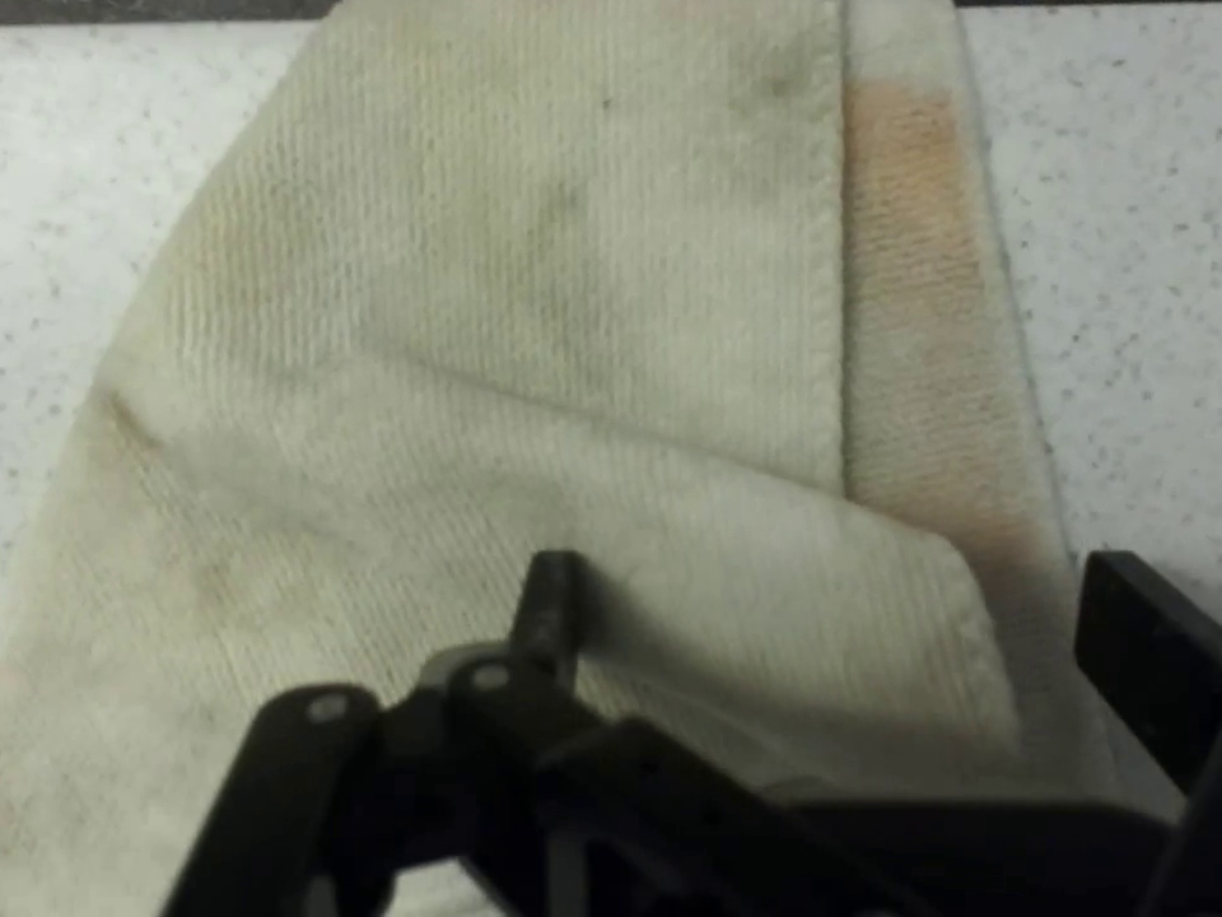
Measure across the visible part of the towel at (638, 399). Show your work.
Real size ≈ 18.5 cm
Edges: (51, 484), (1016, 346)
Apparent size = sqrt((1016 - 51)^2 + (484 - 346)^2) = 975 px
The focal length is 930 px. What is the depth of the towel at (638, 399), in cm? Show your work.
Distance = focal length * real size / apparent size = 930 * 18.5 / 975 = 17.6 cm
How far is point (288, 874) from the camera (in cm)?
8.4
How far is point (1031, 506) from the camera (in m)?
0.17
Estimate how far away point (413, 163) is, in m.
0.17
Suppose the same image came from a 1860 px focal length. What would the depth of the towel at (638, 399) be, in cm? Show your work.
Distance = focal length * real size / apparent size = 1860 * 18.5 / 975 = 35.3 cm
